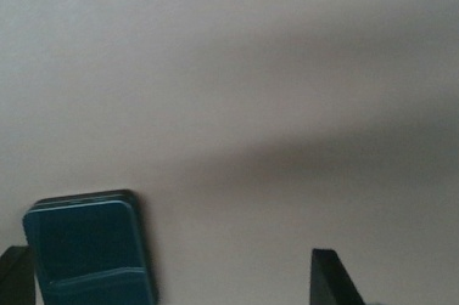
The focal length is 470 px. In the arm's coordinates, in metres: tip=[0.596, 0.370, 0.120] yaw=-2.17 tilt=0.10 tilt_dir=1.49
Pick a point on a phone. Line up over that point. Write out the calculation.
Phone: pixel (93, 260)
Where the gripper would land: (206, 152)
Error right in the picture ≈ -0.070 m
Error up in the picture ≈ -0.067 m
Picture right, in the arm's axes = (cos(yaw), sin(yaw)) = (cos(-2.17), sin(-2.17)) = (-0.564, -0.826)
Picture up, in the arm's axes = (-sin(yaw), cos(yaw)) = (0.826, -0.564)
Move = error right * picture right + error up * picture up = -0.070 * (-0.564, -0.826) + (-0.067) * (0.826, -0.564) = (-0.016, 0.096) m
New position = tip + move = (0.596, 0.370) + (-0.016, 0.096) = (0.580, 0.466) m
Length of the move = sqrt((-0.016)^2 + 0.096^2) = 0.097 m
Lined up before the move (within 0.02 m)? 0.097 >= 0.02, so no
